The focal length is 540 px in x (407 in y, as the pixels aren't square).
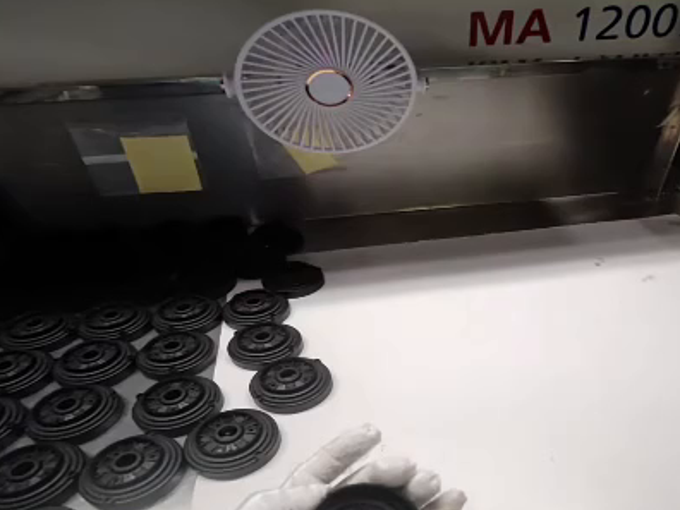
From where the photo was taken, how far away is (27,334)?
0.525 metres

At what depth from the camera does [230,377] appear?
0.460 meters

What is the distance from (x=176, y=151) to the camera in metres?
0.627

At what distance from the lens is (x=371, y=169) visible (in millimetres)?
658

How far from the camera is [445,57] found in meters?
0.639

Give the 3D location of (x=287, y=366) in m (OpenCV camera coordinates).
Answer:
(-0.039, 0.117, 0.437)

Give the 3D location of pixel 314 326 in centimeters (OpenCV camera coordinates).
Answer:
(-2.1, 8.8, 50.6)

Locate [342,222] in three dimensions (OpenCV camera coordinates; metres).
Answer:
(0.008, -0.062, 0.790)

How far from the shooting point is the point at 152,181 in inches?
25.62

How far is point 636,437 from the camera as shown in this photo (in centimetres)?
34.8

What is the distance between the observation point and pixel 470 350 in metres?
0.449

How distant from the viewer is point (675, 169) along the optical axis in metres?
0.670
